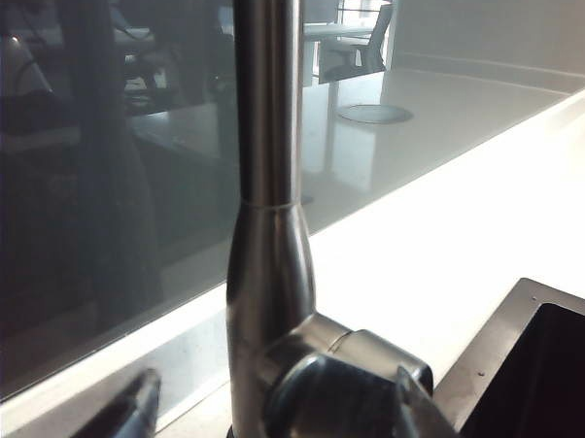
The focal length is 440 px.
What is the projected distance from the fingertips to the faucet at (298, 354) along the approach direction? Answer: 2.4 in
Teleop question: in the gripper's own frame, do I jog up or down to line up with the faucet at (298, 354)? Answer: down
